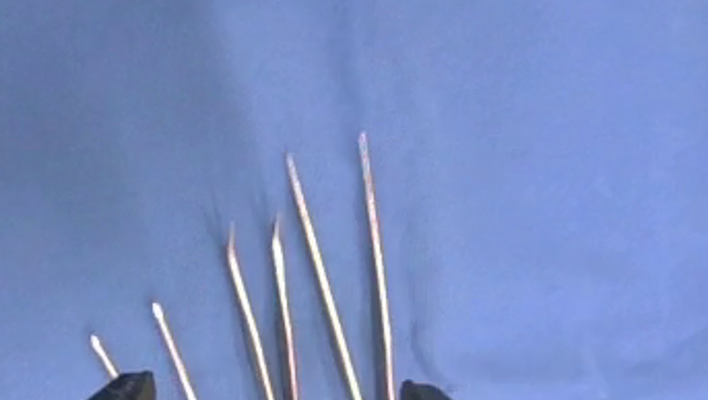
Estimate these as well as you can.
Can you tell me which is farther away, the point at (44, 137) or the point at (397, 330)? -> the point at (397, 330)
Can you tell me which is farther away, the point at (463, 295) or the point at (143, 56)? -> the point at (463, 295)
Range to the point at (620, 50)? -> 9.0 inches
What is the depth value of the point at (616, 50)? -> 9.0 inches
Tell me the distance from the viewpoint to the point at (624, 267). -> 10.4 inches
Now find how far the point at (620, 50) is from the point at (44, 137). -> 5.5 inches
